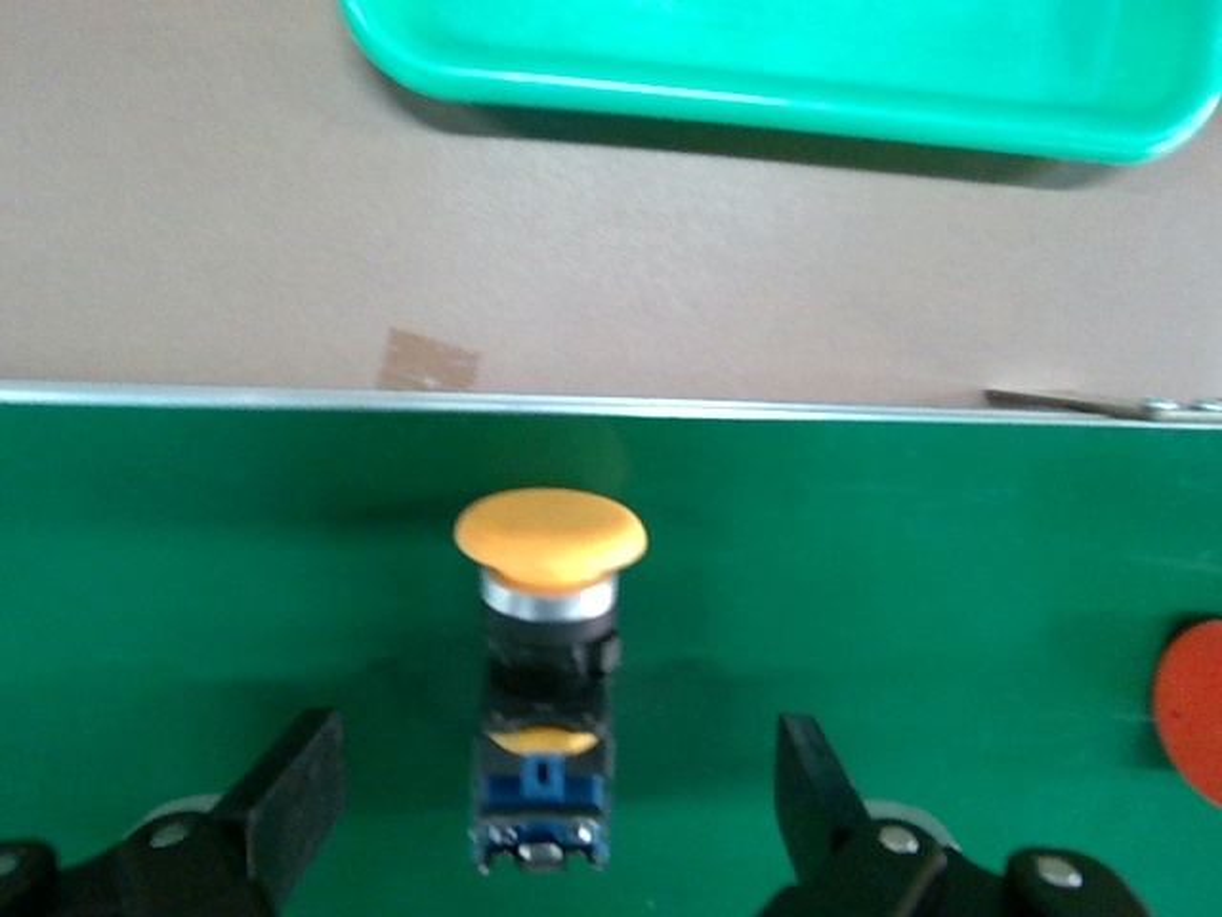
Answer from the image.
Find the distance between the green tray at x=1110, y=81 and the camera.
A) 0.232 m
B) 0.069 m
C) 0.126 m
A) 0.232 m
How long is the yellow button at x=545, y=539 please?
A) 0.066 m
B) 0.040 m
B) 0.040 m
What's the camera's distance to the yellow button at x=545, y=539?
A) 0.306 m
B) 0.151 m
B) 0.151 m
